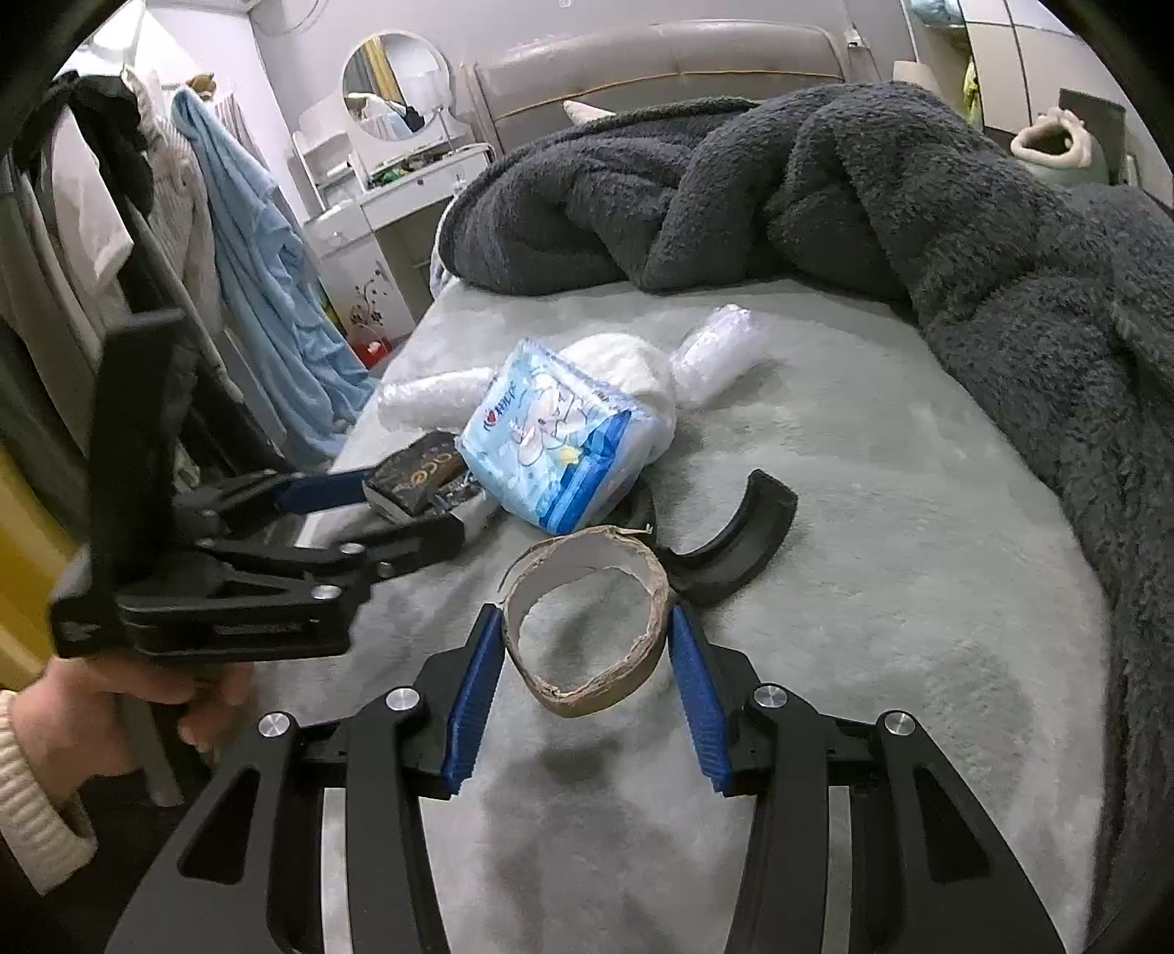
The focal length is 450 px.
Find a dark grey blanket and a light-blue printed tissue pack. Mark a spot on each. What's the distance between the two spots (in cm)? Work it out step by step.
Dark grey blanket: pixel (805, 197), depth ≈ 21.7 cm
Light-blue printed tissue pack: pixel (552, 439), depth ≈ 16.0 cm
Gap across the image ≈ 23.0 cm
Depth gap = 21.7 − 16.0 = 5.7 cm
Straight-line distance = √(gap across the image² + depth gap²) = √(23.0² + 5.7²) = 23.7 cm
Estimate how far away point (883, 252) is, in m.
0.204
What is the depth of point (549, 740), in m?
0.118
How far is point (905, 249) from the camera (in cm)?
17.7
